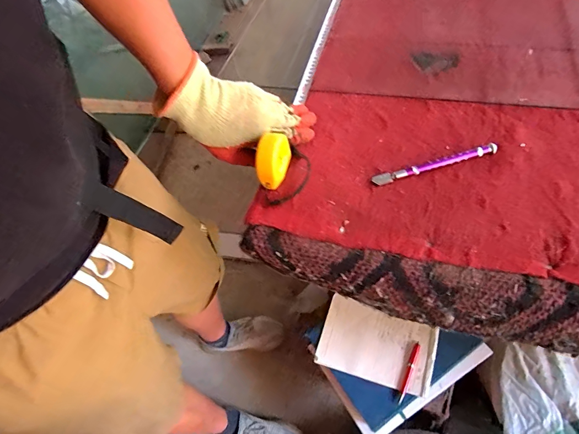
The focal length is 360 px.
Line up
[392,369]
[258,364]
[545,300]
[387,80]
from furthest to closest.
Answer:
1. [258,364]
2. [392,369]
3. [387,80]
4. [545,300]

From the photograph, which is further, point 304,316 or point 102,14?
point 304,316

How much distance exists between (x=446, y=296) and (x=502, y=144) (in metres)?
0.24

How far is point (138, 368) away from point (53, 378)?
0.417ft

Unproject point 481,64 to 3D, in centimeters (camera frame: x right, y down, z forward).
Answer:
(31.1, -24.8, 58.9)

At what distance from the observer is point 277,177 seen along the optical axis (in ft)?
1.57

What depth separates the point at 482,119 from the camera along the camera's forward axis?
1.734 ft

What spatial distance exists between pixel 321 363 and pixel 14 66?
80.7 centimetres

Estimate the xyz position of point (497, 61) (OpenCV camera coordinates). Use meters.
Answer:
(0.335, -0.249, 0.583)

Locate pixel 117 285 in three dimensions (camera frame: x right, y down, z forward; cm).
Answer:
(-25.8, 10.3, 54.4)

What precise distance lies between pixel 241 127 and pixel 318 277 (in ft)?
0.74

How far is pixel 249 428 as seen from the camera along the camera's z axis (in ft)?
3.34

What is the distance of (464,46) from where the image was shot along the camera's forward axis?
622 mm

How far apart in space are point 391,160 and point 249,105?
8.25 inches

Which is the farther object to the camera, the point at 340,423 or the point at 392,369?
the point at 340,423

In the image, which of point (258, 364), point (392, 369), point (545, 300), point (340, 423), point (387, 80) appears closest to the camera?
point (545, 300)

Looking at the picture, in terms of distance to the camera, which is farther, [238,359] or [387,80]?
[238,359]

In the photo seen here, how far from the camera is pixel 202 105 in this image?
0.47 metres

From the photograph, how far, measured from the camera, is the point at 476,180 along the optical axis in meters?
0.47

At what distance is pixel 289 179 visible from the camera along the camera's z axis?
0.51 m

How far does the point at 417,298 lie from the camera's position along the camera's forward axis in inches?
16.56

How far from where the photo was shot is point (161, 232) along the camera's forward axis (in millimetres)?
500

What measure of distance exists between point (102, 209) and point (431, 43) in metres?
0.60
